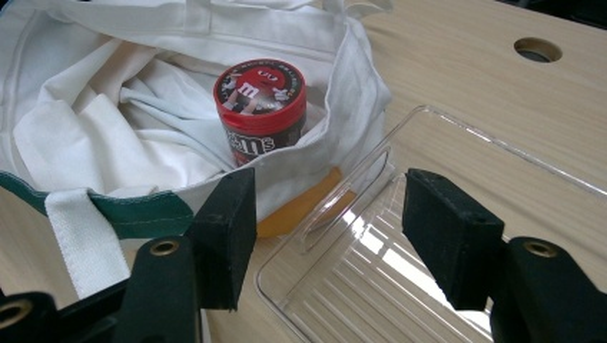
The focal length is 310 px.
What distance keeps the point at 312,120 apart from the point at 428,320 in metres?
0.179

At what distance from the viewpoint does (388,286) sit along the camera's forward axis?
0.210 metres

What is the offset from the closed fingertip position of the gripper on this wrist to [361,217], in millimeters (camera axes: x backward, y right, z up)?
(-129, 37, -27)

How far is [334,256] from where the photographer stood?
0.224 m

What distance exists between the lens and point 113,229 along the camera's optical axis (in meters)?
0.171

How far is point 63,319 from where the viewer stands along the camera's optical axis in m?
0.063

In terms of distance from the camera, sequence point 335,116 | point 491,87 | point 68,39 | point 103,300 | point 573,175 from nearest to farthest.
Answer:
point 103,300
point 335,116
point 573,175
point 68,39
point 491,87

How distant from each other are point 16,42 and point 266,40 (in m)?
0.205

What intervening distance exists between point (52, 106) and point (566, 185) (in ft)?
1.348

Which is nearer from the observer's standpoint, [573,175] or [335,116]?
[335,116]

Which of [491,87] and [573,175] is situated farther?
[491,87]

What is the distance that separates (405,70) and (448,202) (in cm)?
29.8

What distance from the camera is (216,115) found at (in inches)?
11.55

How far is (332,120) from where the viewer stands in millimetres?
154

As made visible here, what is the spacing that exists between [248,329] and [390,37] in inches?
13.89

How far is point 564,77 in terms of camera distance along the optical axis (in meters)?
0.325

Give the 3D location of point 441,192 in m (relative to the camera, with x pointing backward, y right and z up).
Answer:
(-0.085, 0.038, -0.006)

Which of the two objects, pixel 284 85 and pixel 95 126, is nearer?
pixel 284 85

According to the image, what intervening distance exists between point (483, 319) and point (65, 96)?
0.359m

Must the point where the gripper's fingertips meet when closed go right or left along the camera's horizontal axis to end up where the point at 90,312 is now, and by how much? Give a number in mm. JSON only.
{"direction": "left", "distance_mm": 54}

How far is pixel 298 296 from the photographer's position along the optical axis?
0.687ft

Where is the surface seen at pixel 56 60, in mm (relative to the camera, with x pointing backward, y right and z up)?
(-272, -217, 99)

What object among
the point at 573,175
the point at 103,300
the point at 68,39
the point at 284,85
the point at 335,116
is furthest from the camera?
the point at 68,39

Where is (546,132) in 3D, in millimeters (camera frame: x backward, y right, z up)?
(-283, 224, 37)

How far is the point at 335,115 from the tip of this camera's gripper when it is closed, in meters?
0.060

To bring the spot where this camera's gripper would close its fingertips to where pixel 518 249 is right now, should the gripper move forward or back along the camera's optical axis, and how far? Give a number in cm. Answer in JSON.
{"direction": "back", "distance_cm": 4.5}

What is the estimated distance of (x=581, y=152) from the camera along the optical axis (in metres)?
0.268
